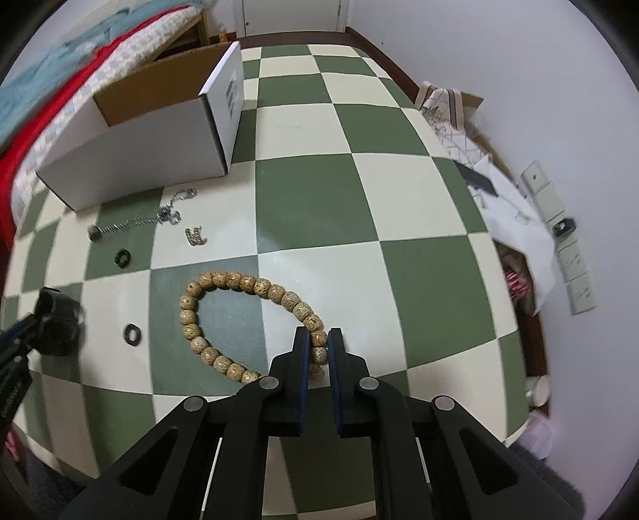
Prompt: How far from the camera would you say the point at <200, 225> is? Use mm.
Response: approx. 151 millimeters

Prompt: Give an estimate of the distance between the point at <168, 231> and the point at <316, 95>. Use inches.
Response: approx. 7.8 inches

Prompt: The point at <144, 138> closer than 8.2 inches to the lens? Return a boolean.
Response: true

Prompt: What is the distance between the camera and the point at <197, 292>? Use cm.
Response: approx. 13.2 centimeters

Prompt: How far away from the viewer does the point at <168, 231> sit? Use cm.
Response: approx. 14.8 centimeters

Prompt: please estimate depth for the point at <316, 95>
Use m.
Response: approx. 0.212 meters

